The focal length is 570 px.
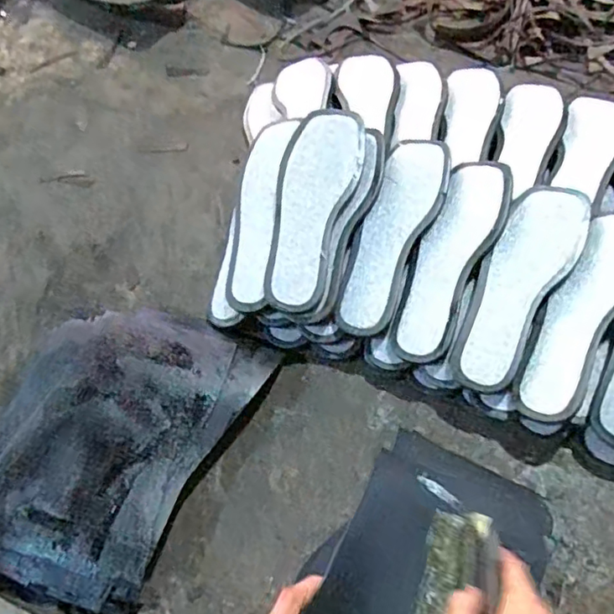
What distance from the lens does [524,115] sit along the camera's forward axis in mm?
719

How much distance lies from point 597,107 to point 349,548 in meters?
0.619

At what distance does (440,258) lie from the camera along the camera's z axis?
617 millimetres

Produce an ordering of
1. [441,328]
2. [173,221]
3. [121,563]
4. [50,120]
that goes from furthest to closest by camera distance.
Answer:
[50,120]
[173,221]
[441,328]
[121,563]

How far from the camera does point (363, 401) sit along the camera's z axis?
0.620 meters

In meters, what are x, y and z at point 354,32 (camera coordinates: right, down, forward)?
(0.077, -0.446, 0.931)

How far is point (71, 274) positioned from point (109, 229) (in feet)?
0.258

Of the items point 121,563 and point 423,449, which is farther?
point 423,449

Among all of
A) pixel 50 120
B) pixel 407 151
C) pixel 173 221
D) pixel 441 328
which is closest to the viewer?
pixel 441 328

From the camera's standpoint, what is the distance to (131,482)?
54.0cm

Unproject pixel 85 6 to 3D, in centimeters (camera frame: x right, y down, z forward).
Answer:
(-37.1, -50.4, 96.1)

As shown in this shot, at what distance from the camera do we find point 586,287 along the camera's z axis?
57.5cm

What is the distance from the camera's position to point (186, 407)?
1.896 ft

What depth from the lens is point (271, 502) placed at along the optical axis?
0.574m

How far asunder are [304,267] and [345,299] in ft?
0.183

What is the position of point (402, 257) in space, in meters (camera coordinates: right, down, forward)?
(0.104, -0.053, 0.624)

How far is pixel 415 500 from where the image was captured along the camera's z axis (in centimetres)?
55.2

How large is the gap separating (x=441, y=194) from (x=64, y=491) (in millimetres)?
492

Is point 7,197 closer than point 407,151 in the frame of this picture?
No

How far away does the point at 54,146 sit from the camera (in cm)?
83.6

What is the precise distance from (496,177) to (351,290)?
20.3 cm

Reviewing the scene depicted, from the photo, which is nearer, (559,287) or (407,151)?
(559,287)

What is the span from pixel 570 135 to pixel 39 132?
738mm
